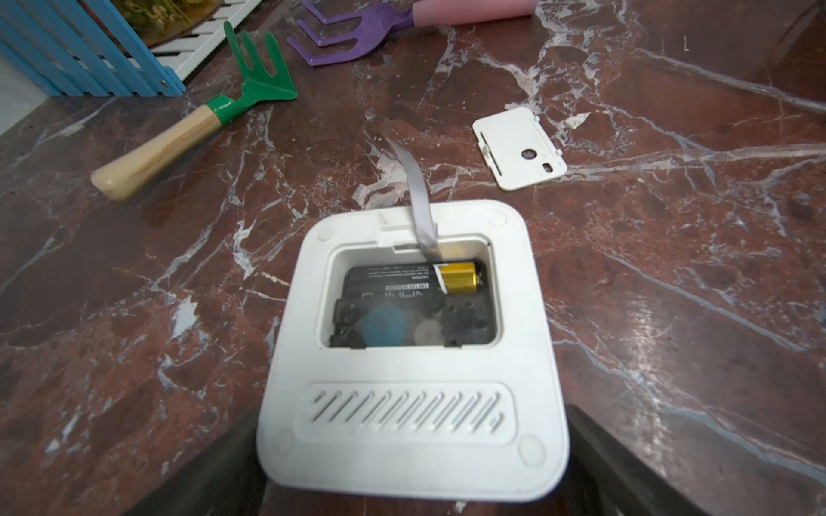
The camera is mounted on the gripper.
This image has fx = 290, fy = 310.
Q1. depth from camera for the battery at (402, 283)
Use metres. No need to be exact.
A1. Depth: 0.11 meters.

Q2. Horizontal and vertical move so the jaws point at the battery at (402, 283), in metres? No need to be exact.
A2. Move 0.00 meters to the left and 0.03 meters up to align with the battery at (402, 283).

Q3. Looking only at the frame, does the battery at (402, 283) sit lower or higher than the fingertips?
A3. In the frame, the battery at (402, 283) appears higher than the fingertips.

